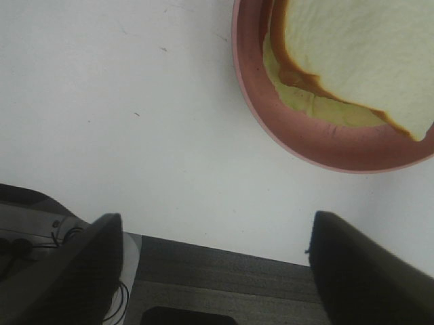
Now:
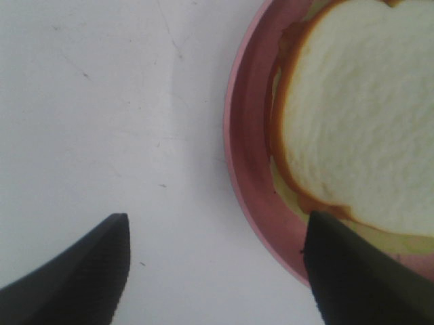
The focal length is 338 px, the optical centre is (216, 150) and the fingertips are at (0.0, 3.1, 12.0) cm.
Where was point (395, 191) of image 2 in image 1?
[353, 69]
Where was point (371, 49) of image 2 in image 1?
out of view
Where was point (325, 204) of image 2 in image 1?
[303, 72]
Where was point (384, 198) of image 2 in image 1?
[345, 73]
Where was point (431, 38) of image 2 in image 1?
out of view
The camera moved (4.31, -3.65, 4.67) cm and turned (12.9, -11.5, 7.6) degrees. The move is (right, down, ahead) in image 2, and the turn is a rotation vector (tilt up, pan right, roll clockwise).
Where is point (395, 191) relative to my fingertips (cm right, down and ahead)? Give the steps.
Match in image 1: (353, 69)
Lens distortion: small
Without the rotation = (353, 69) rotated by (-12.9, 11.5, -7.6) degrees = (425, 119)
Disparity in y = 119 - 191 = -72 px
Pixels from centre = 119 - 150 = -31 px
Depth = (focal length · move down - pixels from centre · move ahead) / disparity = (338 · (-3.65) - (-31) · 4.67) / (-72) = (-1233.7 - (-144.77)) / (-72) = -1088.93 / (-72) = 15.1 cm
Right of the camera = (x - centre x) · depth / focal length = (395 - 216) · 15.1 / 338 = 8.0 cm
Down from the camera = (y - centre y) · depth / focal length = (191 - 150) · 15.1 / 338 = 1.8 cm
From the fingertips = (right, down, depth) - fingertips = (8.0, 1.8, 15.1) - (0.0, 3.1, 12.0) = (8.0, -1.3, 3.1) cm
Is that point where the fingertips would close? no
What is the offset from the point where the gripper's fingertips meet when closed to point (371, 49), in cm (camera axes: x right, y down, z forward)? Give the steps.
Match in image 1: out of view, so can't triangulate
Depth by eye ≈ 14.7 cm
Right of the camera = (x - centre x) · depth / focal length = (371 - 216) · 14.7 / 338 = 6.7 cm
Down from the camera = (y - centre y) · depth / focal length = (49 - 150) · 14.7 / 338 = -4.4 cm
From the fingertips = (right, down, depth) - fingertips = (6.7, -4.4, 14.7) - (0.0, 3.1, 12.0) = (6.7, -7.5, 2.7) cm
Is that point where the fingertips would close? no
